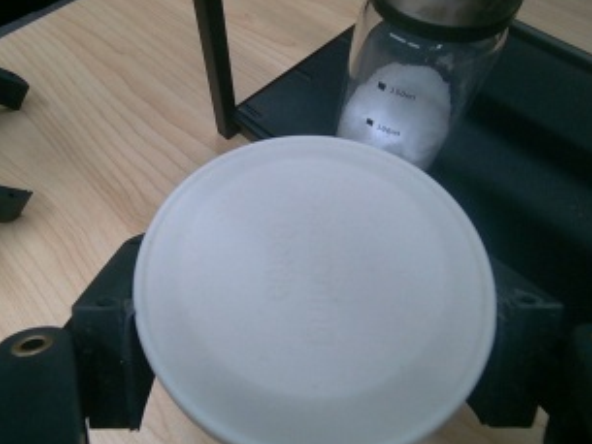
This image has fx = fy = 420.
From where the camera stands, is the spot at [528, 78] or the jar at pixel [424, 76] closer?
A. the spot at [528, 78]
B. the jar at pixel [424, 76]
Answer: B.
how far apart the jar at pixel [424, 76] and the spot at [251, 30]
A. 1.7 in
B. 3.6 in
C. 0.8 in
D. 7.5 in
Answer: D.
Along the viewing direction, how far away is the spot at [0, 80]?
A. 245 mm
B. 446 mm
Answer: A.
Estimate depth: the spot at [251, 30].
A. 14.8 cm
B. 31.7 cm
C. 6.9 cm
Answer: B.
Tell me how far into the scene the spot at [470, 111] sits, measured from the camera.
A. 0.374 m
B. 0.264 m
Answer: B.
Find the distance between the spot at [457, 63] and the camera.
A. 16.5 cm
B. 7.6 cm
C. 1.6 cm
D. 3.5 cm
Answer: A.
